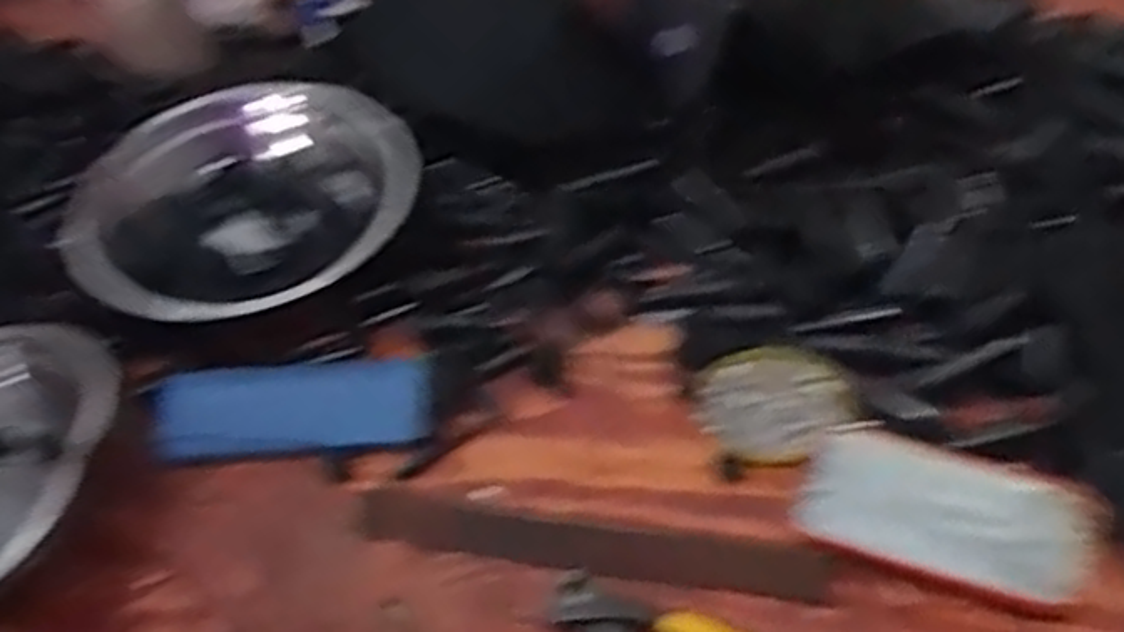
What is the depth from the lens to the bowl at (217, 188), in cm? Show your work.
Edges: (61, 258), (416, 140)
Physical size parallel to the image plane ~ 26.3 cm
Size in the image = sqrt((416 - 61)**2 + (258 - 140)**2) = 374 px
Focal length ~ 1100 px
Depth = focal length * physical size / size in the image = 1100 * 26.3 / 374 = 77.4 cm
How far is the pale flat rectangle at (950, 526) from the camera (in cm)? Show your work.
Edges: (805, 475), (1098, 560)
Physical size parallel to the image plane ~ 16.5 cm
Size in the image = sqrt((1098 - 805)**2 + (560 - 475)**2) = 305 px
Depth = focal length * physical size / size in the image = 1100 * 16.5 / 305 = 59.5 cm
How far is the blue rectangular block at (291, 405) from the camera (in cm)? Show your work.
Edges: (154, 417), (431, 399)
Physical size parallel to the image plane ~ 17.3 cm
Size in the image = sqrt((431 - 154)**2 + (417 - 399)**2) = 278 px
Depth = focal length * physical size / size in the image = 1100 * 17.3 / 278 = 68.5 cm
